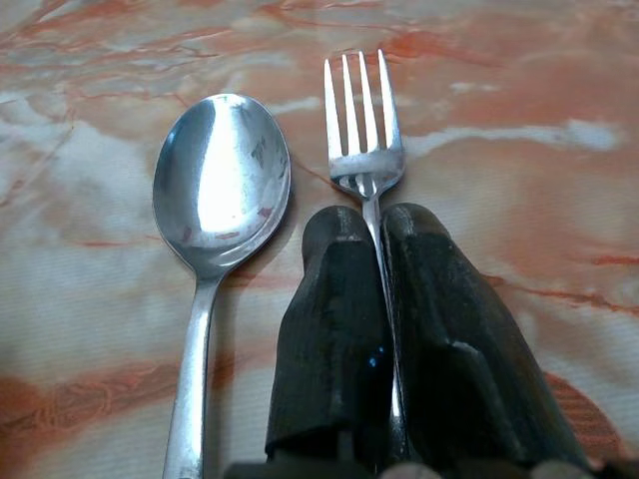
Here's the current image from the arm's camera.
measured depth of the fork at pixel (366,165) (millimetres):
132
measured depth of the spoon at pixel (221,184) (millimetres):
111
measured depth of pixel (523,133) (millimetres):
139
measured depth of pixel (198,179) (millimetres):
113
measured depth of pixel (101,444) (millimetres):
87
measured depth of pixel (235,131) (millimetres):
119
